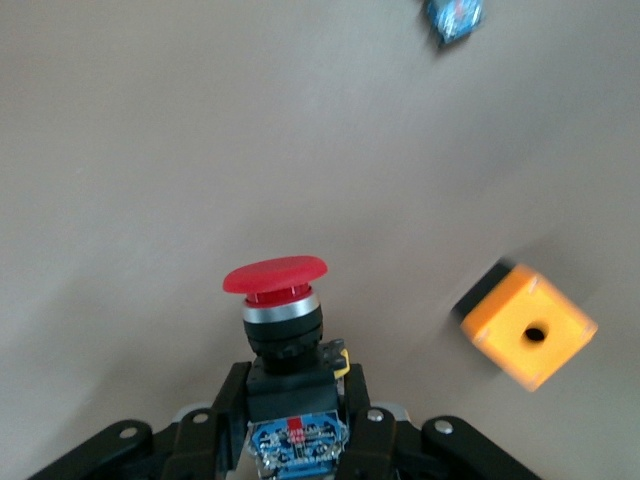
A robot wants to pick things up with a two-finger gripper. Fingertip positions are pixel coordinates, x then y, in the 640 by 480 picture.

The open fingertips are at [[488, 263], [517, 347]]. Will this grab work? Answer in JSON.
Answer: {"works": false, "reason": "finger_hits_object"}

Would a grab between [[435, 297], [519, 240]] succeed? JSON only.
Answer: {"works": false, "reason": "misses"}

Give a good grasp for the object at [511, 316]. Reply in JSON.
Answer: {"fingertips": [[491, 357], [559, 292]]}

